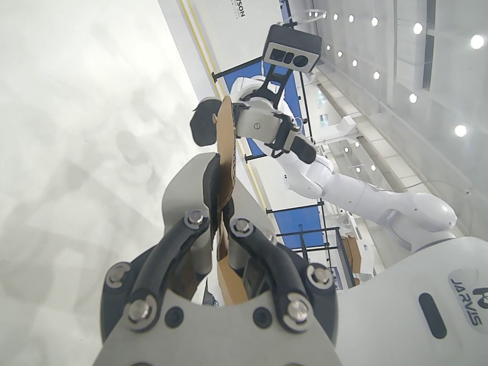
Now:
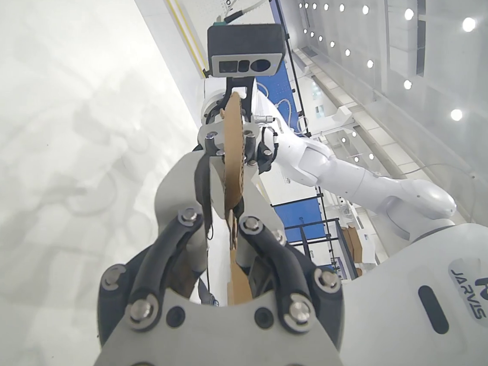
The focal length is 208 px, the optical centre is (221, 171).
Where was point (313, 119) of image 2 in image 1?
[317, 127]
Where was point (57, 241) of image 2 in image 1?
[86, 230]
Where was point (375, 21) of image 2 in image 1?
[384, 33]
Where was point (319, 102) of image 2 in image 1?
[324, 110]
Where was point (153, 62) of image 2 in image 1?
[173, 64]
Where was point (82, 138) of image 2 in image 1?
[110, 134]
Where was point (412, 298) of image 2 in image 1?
[412, 304]
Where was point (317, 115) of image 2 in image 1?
[321, 123]
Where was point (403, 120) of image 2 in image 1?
[407, 133]
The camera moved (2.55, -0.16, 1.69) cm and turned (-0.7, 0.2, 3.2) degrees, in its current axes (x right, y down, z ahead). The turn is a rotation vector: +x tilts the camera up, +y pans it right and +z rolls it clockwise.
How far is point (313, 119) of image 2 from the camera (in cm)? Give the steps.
Same point in image 1: (317, 127)
Lens distortion: small
Without the rotation = (317, 127) rotated by (0.7, -0.2, -3.2) degrees = (314, 119)
Shift in x = 314 - 313 = 1 px, too small to triangulate
Depth by eye ≈ 581.4 cm
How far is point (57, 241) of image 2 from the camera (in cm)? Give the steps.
Same point in image 1: (86, 230)
Lens distortion: too large to triangulate
Depth by eye ≈ 21.0 cm
